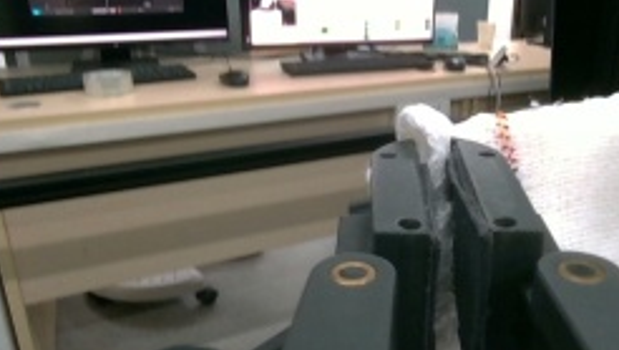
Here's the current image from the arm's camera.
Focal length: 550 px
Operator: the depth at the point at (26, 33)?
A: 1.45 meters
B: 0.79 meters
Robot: A
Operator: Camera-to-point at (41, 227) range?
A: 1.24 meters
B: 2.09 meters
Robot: A
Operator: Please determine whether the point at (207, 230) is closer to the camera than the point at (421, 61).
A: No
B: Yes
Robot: B
